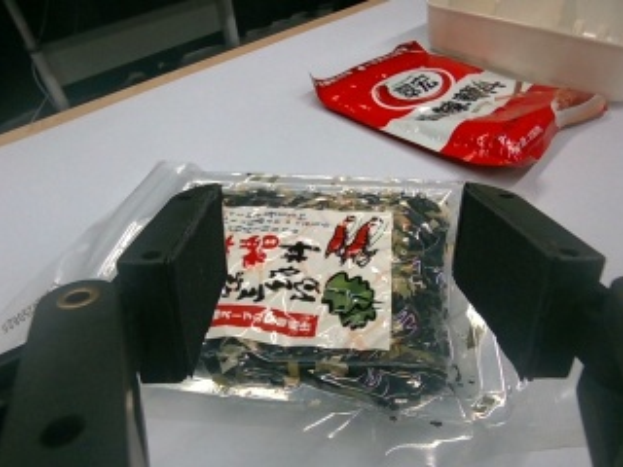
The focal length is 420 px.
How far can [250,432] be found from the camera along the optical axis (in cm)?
16.9

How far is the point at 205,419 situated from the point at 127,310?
118 millimetres

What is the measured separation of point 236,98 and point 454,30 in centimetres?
22.8

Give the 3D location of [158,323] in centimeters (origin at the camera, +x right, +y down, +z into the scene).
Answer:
(-2.8, 1.7, 7.7)

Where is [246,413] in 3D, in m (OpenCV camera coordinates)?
(-0.027, 0.075, 0.175)

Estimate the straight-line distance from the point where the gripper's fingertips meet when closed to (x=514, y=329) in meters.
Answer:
0.049

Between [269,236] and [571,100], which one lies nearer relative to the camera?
[269,236]

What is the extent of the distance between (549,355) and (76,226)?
29.8 cm

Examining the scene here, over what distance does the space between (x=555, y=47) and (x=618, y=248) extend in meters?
0.203

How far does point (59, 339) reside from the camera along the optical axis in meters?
0.063

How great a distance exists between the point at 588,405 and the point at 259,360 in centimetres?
13.8

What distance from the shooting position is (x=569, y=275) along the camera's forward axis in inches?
2.95

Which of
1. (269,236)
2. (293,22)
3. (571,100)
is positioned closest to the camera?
(269,236)

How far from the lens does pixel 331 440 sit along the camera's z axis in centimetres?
16.5

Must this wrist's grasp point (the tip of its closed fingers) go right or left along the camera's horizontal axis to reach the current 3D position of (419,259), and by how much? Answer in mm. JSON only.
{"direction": "right", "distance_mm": 53}

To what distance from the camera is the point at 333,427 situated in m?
0.168

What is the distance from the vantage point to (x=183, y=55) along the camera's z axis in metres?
2.097

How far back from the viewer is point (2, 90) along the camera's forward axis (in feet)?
5.822

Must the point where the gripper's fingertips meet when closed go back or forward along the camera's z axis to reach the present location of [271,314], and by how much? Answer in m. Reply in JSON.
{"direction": "forward", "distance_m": 0.098}

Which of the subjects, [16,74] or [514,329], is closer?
[514,329]

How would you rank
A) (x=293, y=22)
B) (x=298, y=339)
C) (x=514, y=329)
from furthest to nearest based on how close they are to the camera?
1. (x=293, y=22)
2. (x=298, y=339)
3. (x=514, y=329)

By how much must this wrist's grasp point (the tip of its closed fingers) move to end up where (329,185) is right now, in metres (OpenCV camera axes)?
(0.007, -0.028, 0.180)

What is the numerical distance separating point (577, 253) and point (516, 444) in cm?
12.4

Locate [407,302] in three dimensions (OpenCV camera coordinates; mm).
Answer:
(47, 34, 207)

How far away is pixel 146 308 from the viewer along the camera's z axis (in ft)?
0.251

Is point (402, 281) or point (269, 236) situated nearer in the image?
point (402, 281)

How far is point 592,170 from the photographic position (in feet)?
0.960
